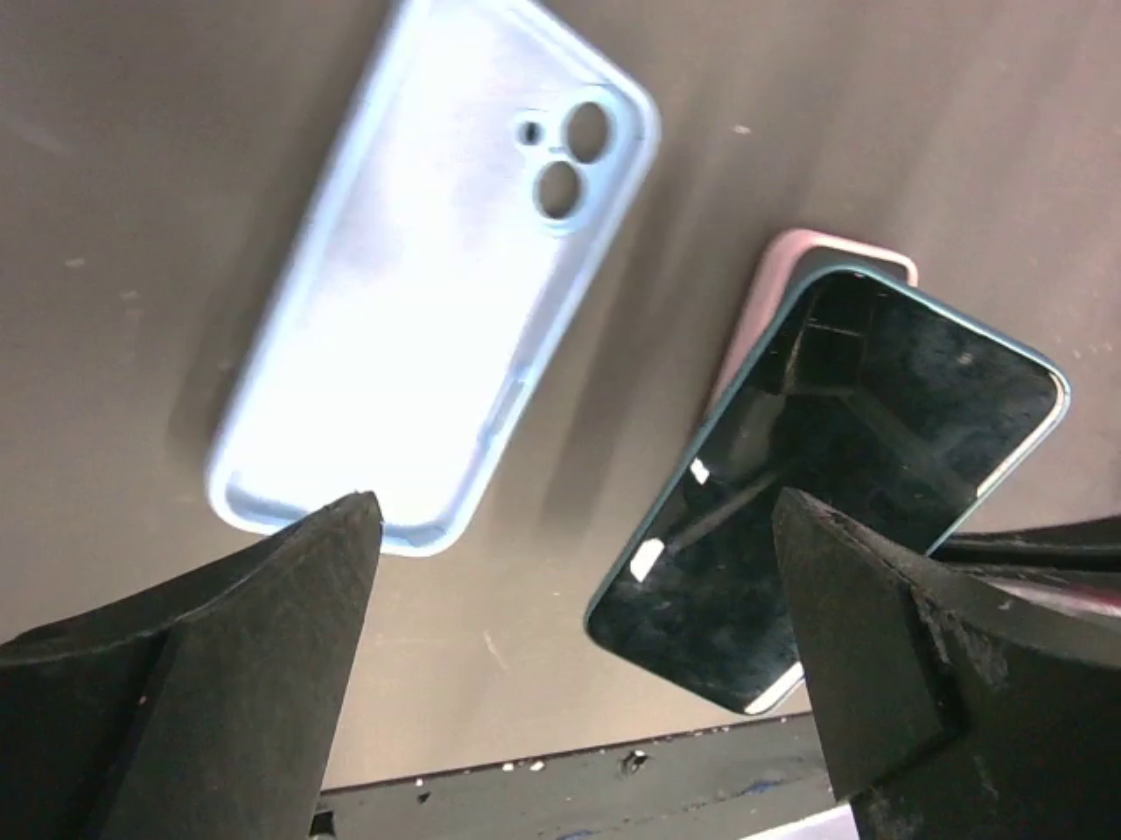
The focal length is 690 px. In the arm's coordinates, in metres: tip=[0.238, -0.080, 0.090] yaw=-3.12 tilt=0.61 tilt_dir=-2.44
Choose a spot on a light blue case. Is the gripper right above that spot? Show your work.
Light blue case: pixel (430, 289)
Where the gripper would land: (455, 376)
Gap right in the image: about -0.005 m
Gap up in the image: about 0.028 m
Image right, in the arm's axes = (cos(yaw), sin(yaw)) = (cos(-3.12), sin(-3.12)) = (-1.000, -0.022)
Image up, in the arm's axes = (-sin(yaw), cos(yaw)) = (0.022, -1.000)
Move = gap right * image right + gap up * image up = -0.005 * (-1.000, -0.022) + 0.028 * (0.022, -1.000) = (0.006, -0.028) m
Target = tip + move = (0.238, -0.080) + (0.006, -0.028) = (0.244, -0.108) m
Distance to move = sqrt(0.006^2 + (-0.028)^2) = 0.029 m
Lined up (within 0.02 m)? 0.029 >= 0.02, so no
